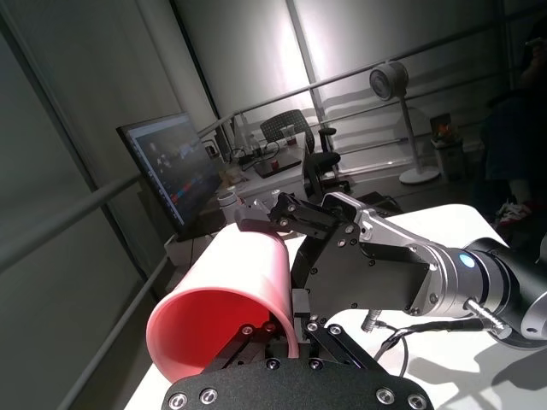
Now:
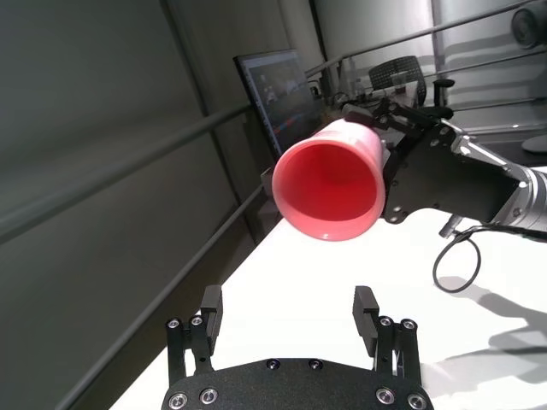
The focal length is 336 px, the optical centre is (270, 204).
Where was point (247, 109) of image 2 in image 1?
[139, 178]
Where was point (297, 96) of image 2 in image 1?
[193, 160]
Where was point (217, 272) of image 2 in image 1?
[126, 366]
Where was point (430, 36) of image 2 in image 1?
[308, 92]
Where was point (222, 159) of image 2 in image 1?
[118, 233]
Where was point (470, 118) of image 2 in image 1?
[354, 159]
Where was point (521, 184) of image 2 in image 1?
[431, 267]
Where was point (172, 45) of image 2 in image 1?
[43, 117]
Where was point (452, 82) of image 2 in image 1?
[334, 130]
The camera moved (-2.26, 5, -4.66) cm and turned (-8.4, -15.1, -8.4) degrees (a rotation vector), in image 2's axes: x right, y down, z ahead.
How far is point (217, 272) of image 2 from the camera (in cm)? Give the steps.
Match in image 1: (126, 366)
Lens distortion: small
Corrected for the turn = (126, 366) rotated by (8.4, 15.1, 8.4) degrees = (211, 286)
Shift in y = 286 - 272 = 14 px
Pixels from centre = 286 - 204 = 82 px
Depth = (focal length · move down - pixels from centre · move ahead) / shift = (336 · 5 - 82 · (-4.66)) / 14 = (1680 - (-382.12)) / 14 = 2062.12 / 14 = 147.3 cm
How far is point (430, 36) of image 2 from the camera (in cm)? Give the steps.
Match in image 1: (308, 92)
Lens distortion: small
Corrected for the turn = (308, 92) rotated by (8.4, 15.1, 8.4) degrees = (431, 37)
Shift in x = 431 - 430 = 1 px, too small to triangulate
Estimated depth ≈ 302.8 cm
